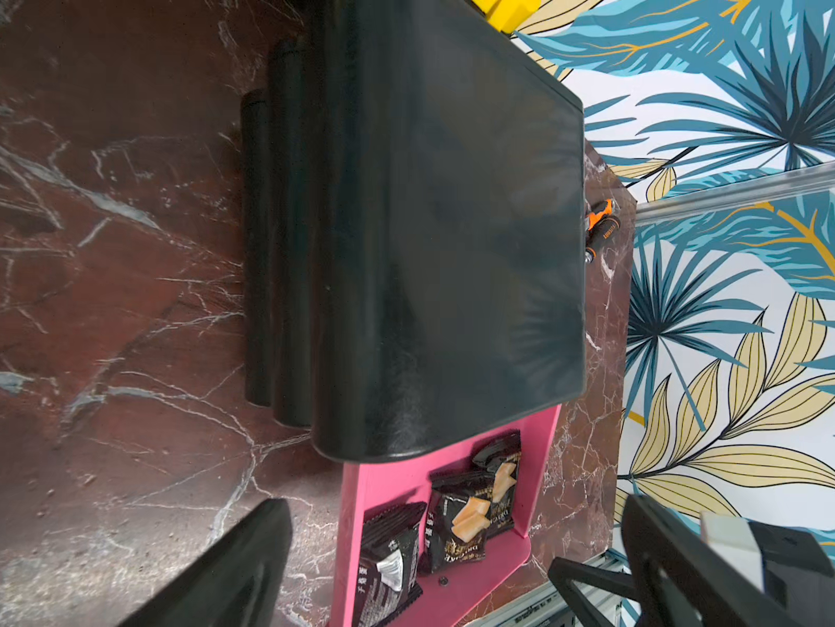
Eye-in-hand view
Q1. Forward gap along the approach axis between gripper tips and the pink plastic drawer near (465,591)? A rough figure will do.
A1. Around 0.08 m

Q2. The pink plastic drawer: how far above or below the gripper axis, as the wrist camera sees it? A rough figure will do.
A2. Down by 0.20 m

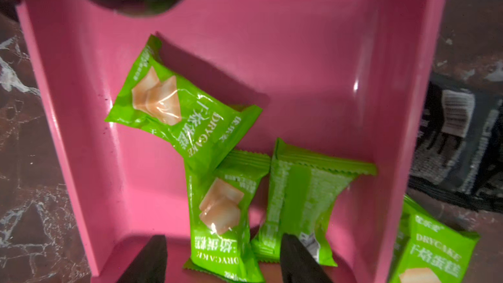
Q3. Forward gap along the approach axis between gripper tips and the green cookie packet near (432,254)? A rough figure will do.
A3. Around 0.03 m

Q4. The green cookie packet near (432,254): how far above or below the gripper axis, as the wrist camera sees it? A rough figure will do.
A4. Down by 0.05 m

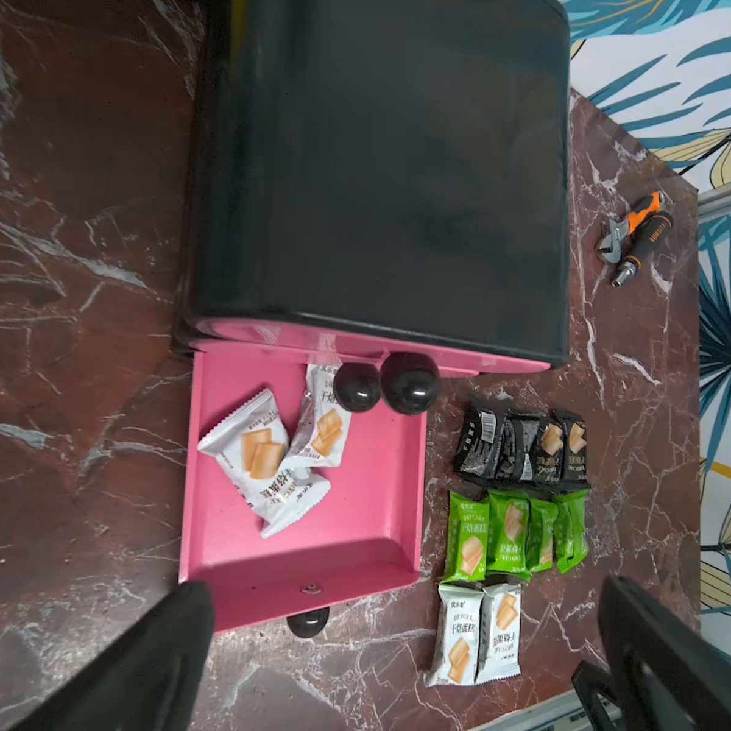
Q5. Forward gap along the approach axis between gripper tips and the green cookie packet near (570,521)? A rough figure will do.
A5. Around 0.27 m

